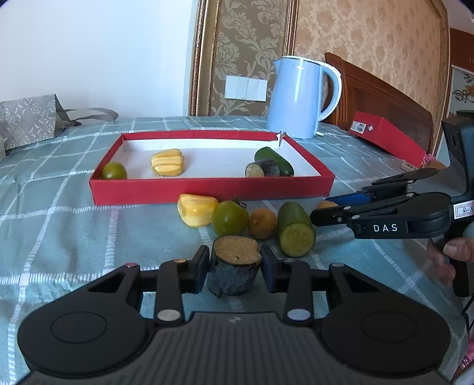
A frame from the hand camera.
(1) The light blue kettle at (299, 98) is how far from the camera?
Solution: 54.1 centimetres
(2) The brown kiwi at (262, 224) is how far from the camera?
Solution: 20.1 centimetres
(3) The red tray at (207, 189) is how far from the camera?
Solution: 24.6 centimetres
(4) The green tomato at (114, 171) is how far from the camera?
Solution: 24.0 centimetres
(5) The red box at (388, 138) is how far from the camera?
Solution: 59.9 centimetres
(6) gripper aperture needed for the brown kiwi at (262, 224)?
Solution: 2.6 centimetres
